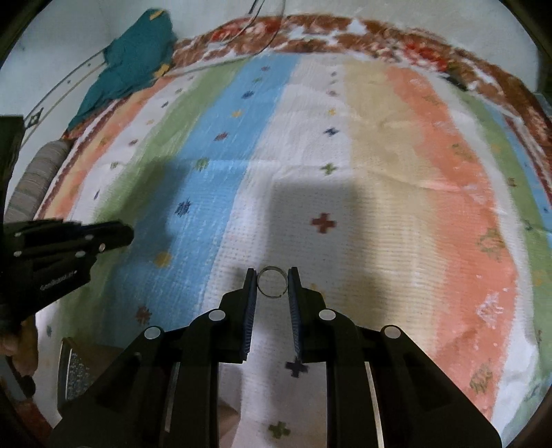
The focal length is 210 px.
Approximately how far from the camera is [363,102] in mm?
260

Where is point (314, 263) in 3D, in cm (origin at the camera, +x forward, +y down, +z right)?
(15.9, 2.9, 3.0)

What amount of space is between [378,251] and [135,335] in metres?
0.23

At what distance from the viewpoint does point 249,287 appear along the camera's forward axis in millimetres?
101

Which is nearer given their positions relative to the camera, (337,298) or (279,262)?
(337,298)

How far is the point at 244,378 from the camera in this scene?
124mm

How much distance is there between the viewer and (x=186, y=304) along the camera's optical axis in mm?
159

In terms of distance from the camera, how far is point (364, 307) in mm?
137

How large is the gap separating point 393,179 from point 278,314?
16.3cm

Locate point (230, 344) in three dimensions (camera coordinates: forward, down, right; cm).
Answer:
(6.7, 4.3, -1.6)

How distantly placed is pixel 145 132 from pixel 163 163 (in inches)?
5.06

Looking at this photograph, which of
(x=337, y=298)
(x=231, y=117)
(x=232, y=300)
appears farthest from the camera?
(x=231, y=117)

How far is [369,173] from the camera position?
19.0 cm

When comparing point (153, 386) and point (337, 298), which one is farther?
point (337, 298)

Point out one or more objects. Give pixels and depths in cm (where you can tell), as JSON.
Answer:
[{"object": "silver ring", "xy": [273, 284]}, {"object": "bedspread", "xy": [379, 206], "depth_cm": 17.2}, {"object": "striped pillow", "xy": [34, 176]}, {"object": "dark box", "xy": [74, 372]}]

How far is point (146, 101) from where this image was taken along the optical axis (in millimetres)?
388

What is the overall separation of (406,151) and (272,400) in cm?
27.4

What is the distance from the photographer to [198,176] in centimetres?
22.5
